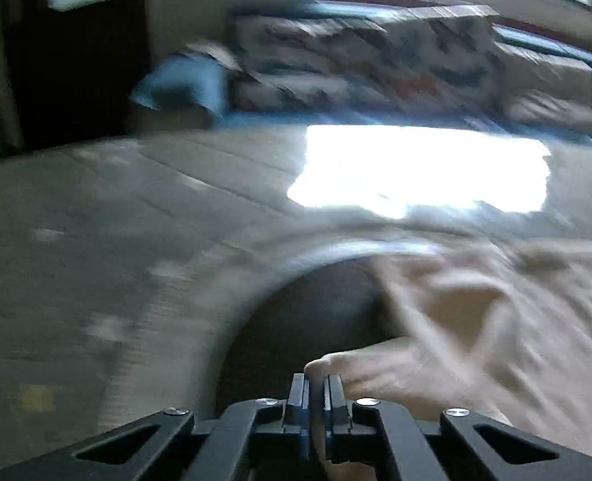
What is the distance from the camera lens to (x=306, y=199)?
352mm

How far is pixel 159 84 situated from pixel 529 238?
112.0 cm

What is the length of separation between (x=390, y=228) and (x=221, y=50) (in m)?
1.492

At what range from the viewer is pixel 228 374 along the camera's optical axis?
0.212 meters

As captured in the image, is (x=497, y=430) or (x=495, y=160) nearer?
(x=497, y=430)

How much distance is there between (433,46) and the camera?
61.75 inches

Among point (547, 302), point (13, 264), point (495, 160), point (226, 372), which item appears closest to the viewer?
point (226, 372)

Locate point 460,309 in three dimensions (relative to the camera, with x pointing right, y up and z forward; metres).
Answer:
(0.089, -0.036, 0.210)

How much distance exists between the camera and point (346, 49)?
156.4 cm

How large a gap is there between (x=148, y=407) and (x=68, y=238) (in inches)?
7.36

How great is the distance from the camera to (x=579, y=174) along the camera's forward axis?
0.431m

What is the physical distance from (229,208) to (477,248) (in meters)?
0.199

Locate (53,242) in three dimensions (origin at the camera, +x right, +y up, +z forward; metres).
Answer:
(-0.204, 0.003, 0.307)

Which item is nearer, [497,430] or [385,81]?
[497,430]

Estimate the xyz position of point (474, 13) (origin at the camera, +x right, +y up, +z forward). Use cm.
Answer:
(76.6, 103.6, 152.1)

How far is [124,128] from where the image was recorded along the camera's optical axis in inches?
80.29

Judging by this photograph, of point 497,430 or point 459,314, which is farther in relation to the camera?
point 459,314

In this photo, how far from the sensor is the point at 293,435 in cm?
9.4

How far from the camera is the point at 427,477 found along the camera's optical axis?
6.4cm

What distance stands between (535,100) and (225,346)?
1.918m

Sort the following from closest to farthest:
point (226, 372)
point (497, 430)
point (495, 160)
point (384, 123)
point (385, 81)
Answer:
point (497, 430), point (226, 372), point (495, 160), point (384, 123), point (385, 81)

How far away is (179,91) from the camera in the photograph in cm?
111.3

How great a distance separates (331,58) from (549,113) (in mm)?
994
